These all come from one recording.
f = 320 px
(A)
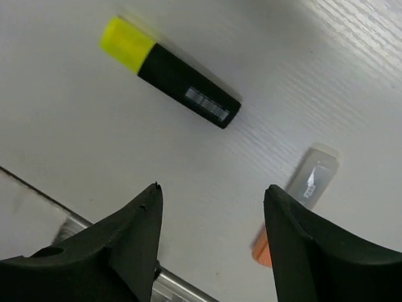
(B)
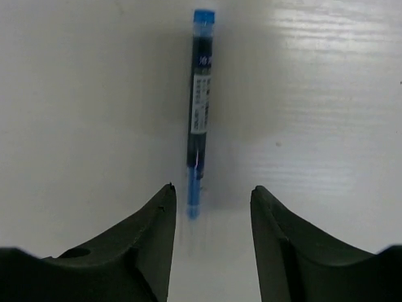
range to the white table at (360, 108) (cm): 15.9
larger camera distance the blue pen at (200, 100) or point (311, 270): blue pen at (200, 100)
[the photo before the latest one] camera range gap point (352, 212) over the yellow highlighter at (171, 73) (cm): 3.6
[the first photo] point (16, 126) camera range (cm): 28.5
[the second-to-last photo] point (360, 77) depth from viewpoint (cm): 20.4
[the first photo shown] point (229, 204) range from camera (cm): 27.7
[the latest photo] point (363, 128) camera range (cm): 16.3
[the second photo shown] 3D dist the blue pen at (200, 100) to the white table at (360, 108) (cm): 8.2
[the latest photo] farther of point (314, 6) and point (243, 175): point (243, 175)
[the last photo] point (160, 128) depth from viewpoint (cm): 17.5
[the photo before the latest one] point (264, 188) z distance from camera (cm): 26.2
